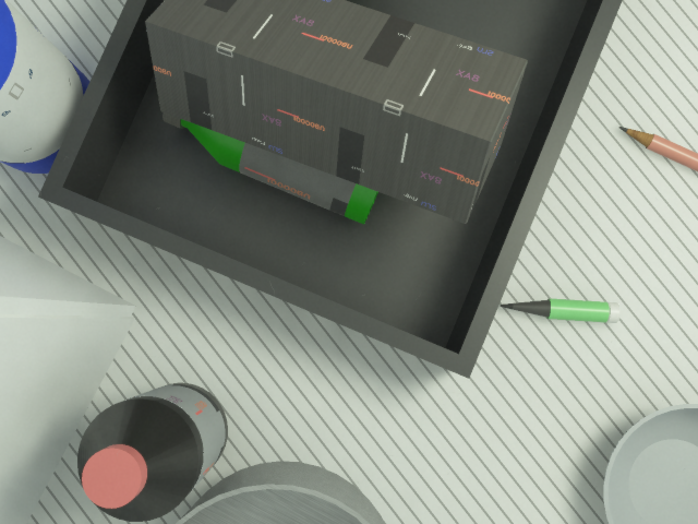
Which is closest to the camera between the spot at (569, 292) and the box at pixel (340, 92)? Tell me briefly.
The box at pixel (340, 92) sits closer.
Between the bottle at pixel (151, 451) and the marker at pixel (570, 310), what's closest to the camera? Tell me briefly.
The bottle is closer.
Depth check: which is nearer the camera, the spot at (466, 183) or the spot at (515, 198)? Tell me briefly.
the spot at (466, 183)
